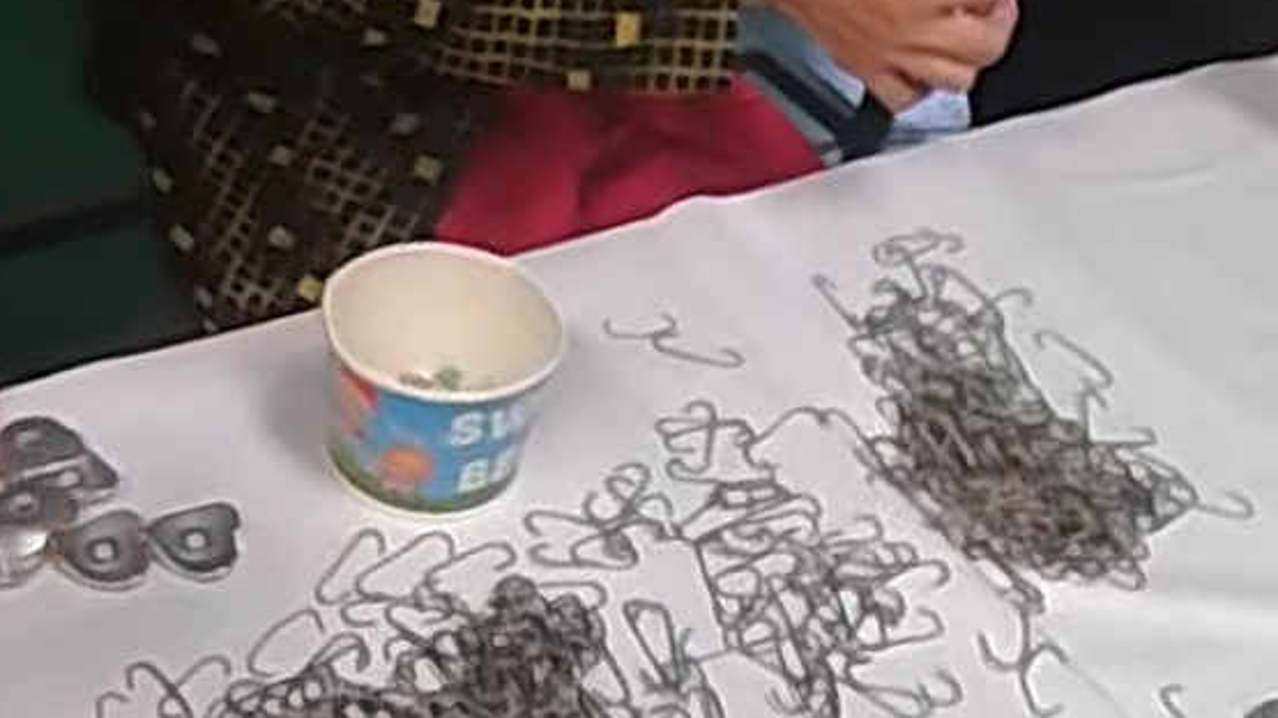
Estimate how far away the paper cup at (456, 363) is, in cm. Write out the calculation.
Edges: (440, 243), (440, 516)
Physical span ≈ 11.0 cm
Apparent span = 516 - 243 = 273 px
Focal length ≈ 1710 px
Depth = focal length × physical span / apparent span = 1710 × 11.0 / 273 = 68.9 cm
